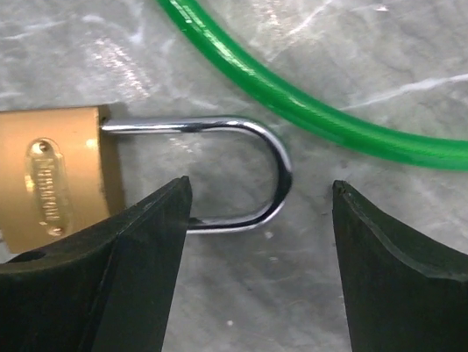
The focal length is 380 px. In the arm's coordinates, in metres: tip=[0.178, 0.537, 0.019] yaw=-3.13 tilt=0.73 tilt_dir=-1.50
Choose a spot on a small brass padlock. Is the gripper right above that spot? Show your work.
Small brass padlock: pixel (52, 161)
Going straight down, the gripper lands at: (260, 184)
Offset right in the picture ≈ -0.074 m
Offset up in the picture ≈ 0.013 m
Picture right, in the arm's axes = (cos(yaw), sin(yaw)) = (cos(-3.13), sin(-3.13)) = (-1.000, -0.012)
Picture up, in the arm's axes = (-sin(yaw), cos(yaw)) = (0.012, -1.000)
Move = offset right · picture right + offset up · picture up = -0.074 · (-1.000, -0.012) + 0.013 · (0.012, -1.000) = (0.074, -0.012) m
New position = tip + move = (0.178, 0.537) + (0.074, -0.012) = (0.252, 0.525) m
Distance to move = √(0.074² + (-0.012)²) = 0.075 m
Lined up (within 0.02 m)? 0.075 ≥ 0.02, so no
